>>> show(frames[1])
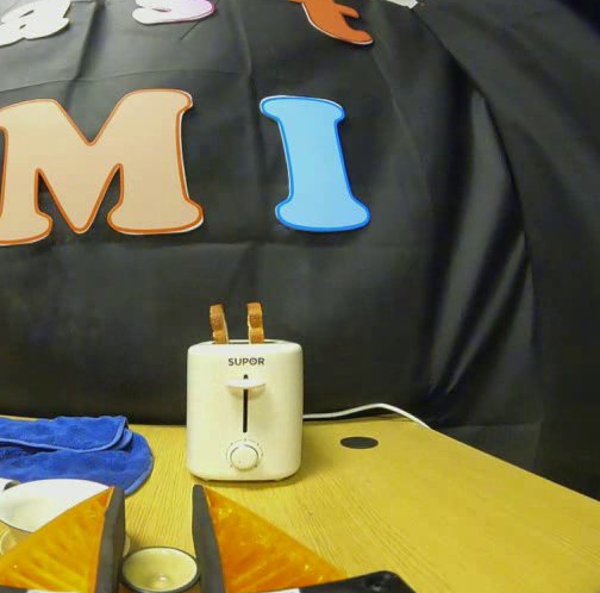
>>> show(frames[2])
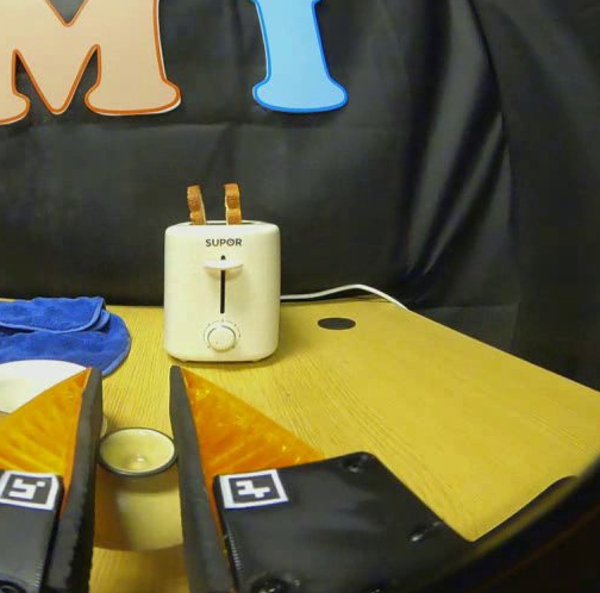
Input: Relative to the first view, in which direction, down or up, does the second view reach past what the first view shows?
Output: Down.
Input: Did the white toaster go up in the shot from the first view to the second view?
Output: Yes.
